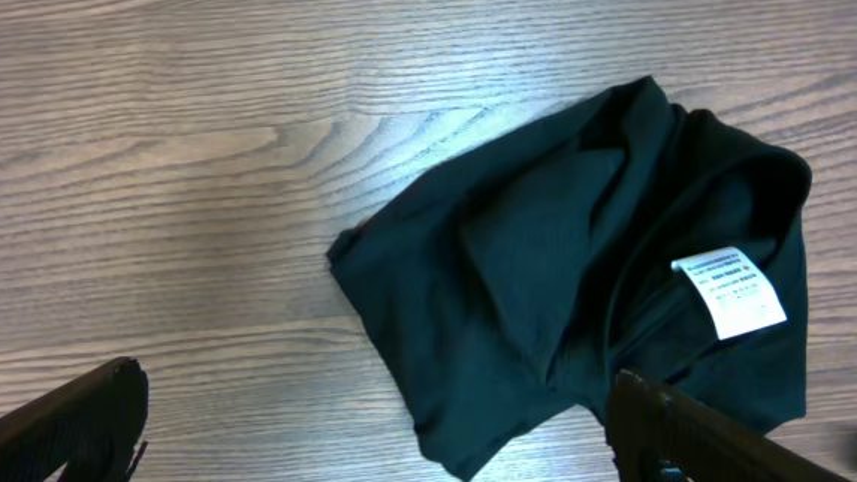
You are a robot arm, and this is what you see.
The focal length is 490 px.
**Question:** how far is the black garment at pixel (516,292) off the gripper centerline, left or right? Use a full sentence.
**Answer:** The lateral offset of the black garment at pixel (516,292) from the gripper fingertips is 67 millimetres to the right.

**Question:** how far do I still have to push forward to be even with the black garment at pixel (516,292)
Use a full sentence.
**Answer:** Measured along the approach axis, the fingertips are short of the black garment at pixel (516,292) by 125 millimetres.

**Question:** Give me the side offset to the label at pixel (732,285), measured from the fingertips. Use a full sentence.
**Answer:** The side offset from the fingertips to the label at pixel (732,285) works out to 138 millimetres to the right.

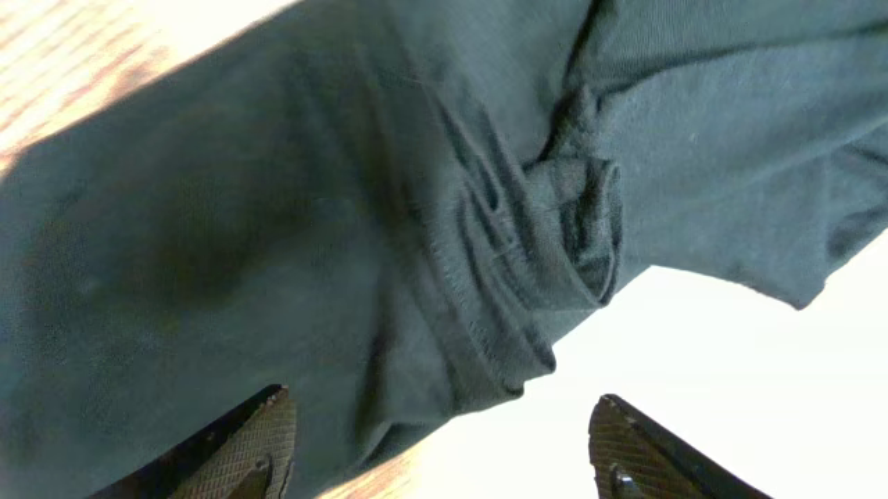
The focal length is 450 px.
**Question:** how far is the black garment at pixel (340,221) off the gripper centerline, left or right? Use a full sentence.
**Answer:** The lateral offset of the black garment at pixel (340,221) from the gripper fingertips is 37 millimetres to the left.

**Question:** how far do I still have to push forward to be even with the black garment at pixel (340,221)
Use a full sentence.
**Answer:** Measured along the approach axis, the fingertips are short of the black garment at pixel (340,221) by 79 millimetres.

